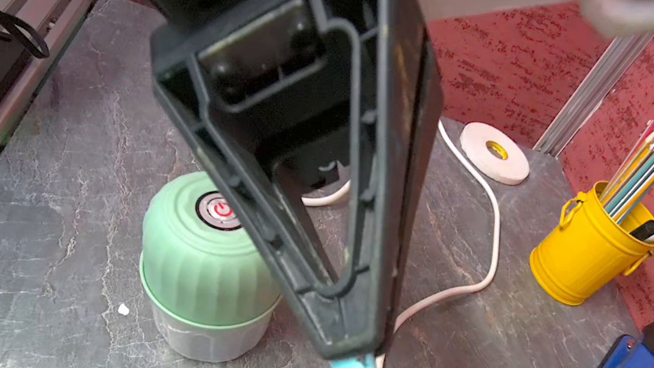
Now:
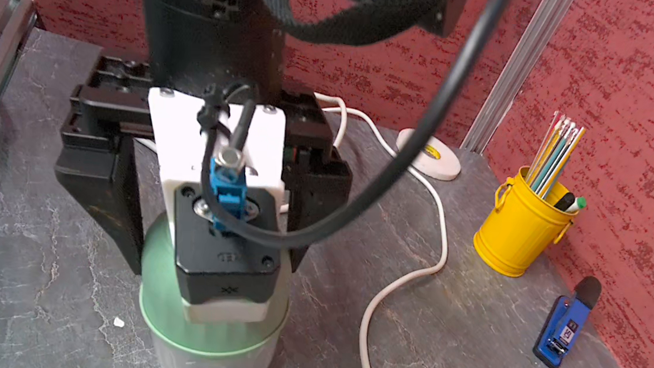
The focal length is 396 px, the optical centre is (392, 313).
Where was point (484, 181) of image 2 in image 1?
[555, 189]
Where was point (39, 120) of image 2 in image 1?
[89, 86]
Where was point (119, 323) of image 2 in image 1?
[123, 310]
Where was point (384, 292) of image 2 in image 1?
[416, 307]
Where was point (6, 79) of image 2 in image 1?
[67, 42]
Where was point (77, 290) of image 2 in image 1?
[89, 269]
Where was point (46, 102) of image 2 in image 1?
[100, 68]
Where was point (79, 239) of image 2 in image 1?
[102, 215]
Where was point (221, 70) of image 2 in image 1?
moved
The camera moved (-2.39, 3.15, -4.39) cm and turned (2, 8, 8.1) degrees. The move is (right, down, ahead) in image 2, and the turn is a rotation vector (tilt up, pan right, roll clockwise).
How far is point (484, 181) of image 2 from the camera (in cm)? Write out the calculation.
In image 1: (555, 189)
Lens distortion: small, but non-square pixels can throw off triangulation
Estimated depth ~ 74.6 cm
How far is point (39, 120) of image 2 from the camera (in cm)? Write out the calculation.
In image 1: (89, 86)
Lens distortion: small, but non-square pixels can throw off triangulation
Estimated depth ~ 39.0 cm
